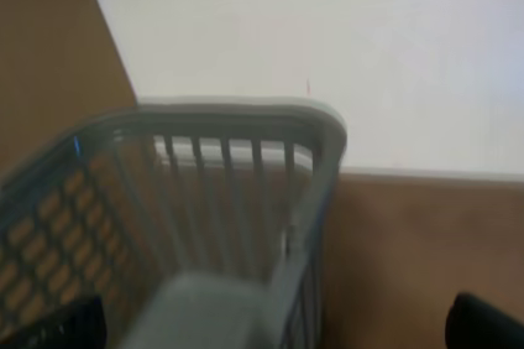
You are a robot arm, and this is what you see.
(1) Along the gripper's pointing direction, would the grey basket near (x=161, y=214) lie beyond a 43 centimeters advance? Reply YES or NO.
Solution: NO
(2) The grey basket near (x=161, y=214) right of the gripper? Reply YES or NO.
Solution: NO
